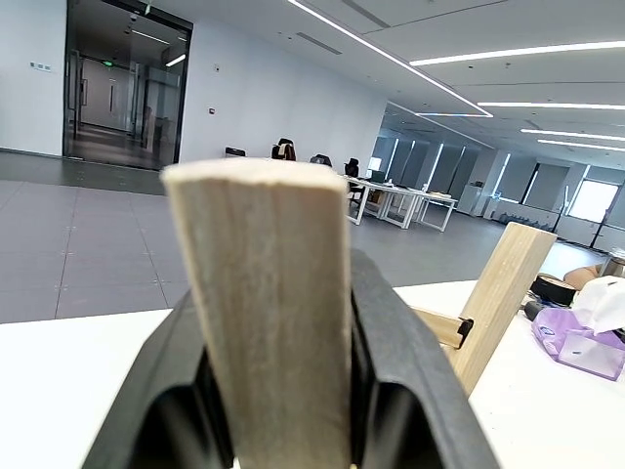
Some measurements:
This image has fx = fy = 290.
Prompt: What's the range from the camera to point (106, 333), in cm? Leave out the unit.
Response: 32.7

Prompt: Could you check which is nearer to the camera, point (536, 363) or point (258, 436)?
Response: point (258, 436)

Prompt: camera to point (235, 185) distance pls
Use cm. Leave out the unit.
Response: 5.0

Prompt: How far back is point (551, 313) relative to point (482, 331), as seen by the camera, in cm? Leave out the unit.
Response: 33.7

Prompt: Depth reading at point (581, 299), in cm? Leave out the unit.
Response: 53.5

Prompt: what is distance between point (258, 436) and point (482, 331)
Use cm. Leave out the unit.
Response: 22.7

